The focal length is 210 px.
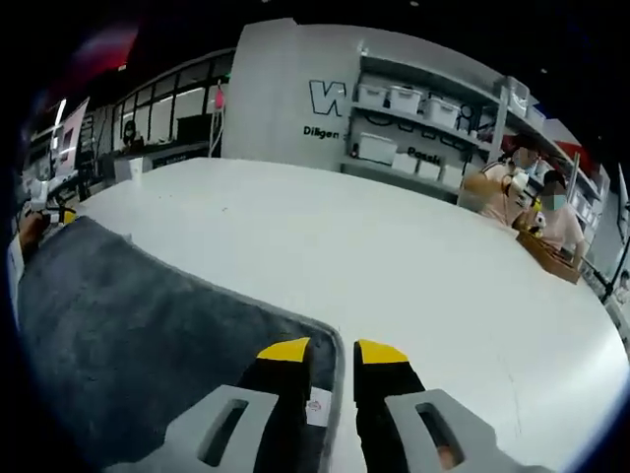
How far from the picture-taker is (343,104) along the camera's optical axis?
2080 millimetres

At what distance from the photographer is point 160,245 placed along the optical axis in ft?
0.813

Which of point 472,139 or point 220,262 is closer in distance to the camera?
point 220,262

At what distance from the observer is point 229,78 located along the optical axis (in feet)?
6.298

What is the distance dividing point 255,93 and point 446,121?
2282mm

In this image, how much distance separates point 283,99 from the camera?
6.944 ft

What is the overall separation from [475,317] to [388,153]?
204.7cm

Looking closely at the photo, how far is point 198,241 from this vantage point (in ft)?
0.906

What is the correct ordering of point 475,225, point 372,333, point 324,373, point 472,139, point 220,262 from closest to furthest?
1. point 324,373
2. point 372,333
3. point 220,262
4. point 475,225
5. point 472,139

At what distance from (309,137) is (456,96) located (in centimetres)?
194.3

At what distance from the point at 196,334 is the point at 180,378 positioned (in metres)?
0.047

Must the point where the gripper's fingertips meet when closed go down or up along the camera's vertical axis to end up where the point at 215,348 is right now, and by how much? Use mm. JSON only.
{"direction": "down", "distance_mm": 31}

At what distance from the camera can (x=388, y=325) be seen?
0.665ft

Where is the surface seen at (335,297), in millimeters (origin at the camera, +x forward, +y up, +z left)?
(231, -58, -10)

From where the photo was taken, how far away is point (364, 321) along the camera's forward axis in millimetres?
204

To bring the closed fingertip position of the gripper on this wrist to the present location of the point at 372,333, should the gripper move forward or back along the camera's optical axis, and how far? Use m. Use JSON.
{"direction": "forward", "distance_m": 0.064}

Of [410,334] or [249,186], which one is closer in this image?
[410,334]

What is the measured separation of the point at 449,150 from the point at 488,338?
8.581 feet

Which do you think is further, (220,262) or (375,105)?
(375,105)

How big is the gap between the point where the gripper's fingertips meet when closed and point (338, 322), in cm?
7.4

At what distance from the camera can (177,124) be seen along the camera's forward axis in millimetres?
2678

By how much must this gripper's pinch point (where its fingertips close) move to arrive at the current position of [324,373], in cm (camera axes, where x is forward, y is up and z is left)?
(1.5, -4.6, 1.3)

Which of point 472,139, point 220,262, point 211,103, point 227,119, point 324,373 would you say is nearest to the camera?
point 324,373

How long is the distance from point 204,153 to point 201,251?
277.9cm

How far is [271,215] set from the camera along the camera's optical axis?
39.6cm

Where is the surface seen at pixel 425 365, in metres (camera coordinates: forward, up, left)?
(0.161, -0.115, -0.096)

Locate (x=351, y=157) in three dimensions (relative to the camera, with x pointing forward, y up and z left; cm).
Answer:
(200.2, 91.0, -26.4)
